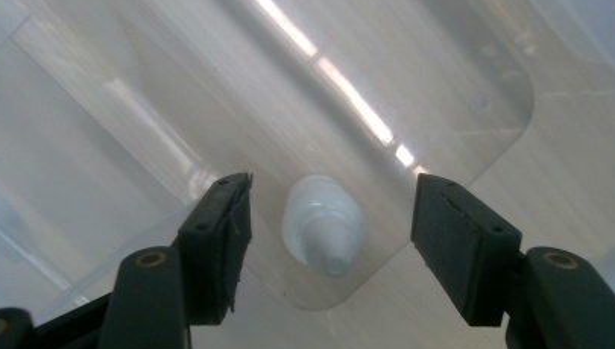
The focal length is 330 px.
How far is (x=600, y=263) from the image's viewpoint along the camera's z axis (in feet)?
0.64

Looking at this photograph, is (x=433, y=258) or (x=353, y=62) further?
(x=353, y=62)

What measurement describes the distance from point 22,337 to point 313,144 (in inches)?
5.44

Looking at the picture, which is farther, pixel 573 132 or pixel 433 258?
pixel 573 132

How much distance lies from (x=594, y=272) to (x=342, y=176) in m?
0.12

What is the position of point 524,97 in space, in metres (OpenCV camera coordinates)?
(0.116, -0.041, 0.178)

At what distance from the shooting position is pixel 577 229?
0.622 feet

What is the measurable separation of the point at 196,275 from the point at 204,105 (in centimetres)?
11.5

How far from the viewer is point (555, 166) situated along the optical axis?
18.4 centimetres

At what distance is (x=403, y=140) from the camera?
0.578ft

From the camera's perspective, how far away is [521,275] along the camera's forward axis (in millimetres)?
69

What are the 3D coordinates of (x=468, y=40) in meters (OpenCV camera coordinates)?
(0.084, -0.070, 0.172)

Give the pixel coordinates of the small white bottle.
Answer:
(322, 237)

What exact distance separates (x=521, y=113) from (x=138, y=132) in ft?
0.66

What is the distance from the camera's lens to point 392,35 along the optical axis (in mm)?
169

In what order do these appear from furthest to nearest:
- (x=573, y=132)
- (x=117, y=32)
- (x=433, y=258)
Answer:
1. (x=573, y=132)
2. (x=117, y=32)
3. (x=433, y=258)

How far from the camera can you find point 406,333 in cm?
19.1

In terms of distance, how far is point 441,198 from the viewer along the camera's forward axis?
8.8cm
